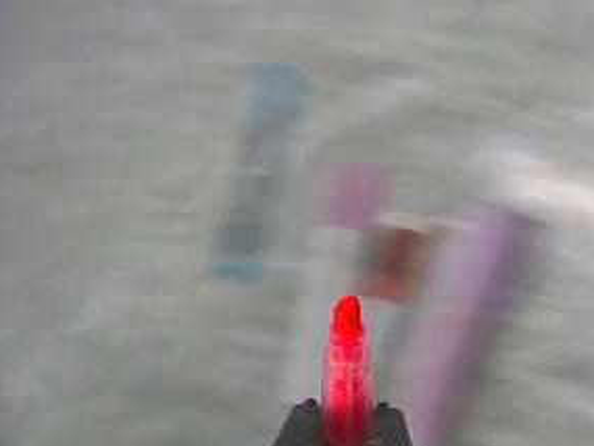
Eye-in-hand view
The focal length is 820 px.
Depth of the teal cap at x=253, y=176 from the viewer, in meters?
around 0.463 meters
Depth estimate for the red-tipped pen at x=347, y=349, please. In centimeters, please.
around 13.4 centimeters
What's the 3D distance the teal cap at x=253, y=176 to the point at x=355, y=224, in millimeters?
around 84 millimeters
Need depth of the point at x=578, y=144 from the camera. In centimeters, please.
around 32.6 centimeters
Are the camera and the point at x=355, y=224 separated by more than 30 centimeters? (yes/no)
yes
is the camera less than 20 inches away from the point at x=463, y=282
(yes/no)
yes
